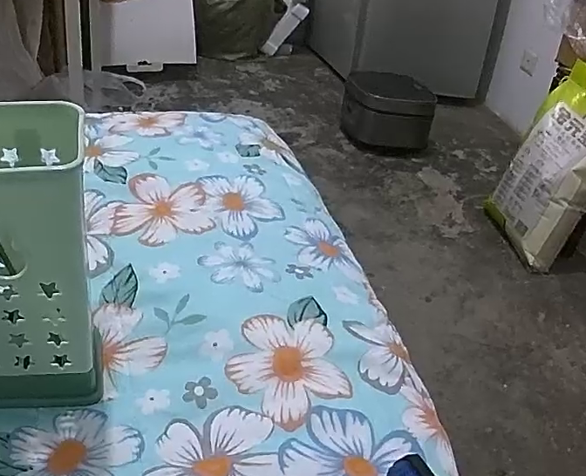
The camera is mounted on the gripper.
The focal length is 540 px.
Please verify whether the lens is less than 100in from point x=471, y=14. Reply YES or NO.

YES

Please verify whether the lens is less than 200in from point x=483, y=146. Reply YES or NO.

YES

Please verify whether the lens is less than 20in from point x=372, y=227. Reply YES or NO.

NO

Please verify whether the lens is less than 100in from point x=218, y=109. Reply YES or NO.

YES

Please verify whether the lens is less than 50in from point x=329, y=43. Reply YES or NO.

NO

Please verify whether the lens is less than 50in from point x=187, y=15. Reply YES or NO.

NO

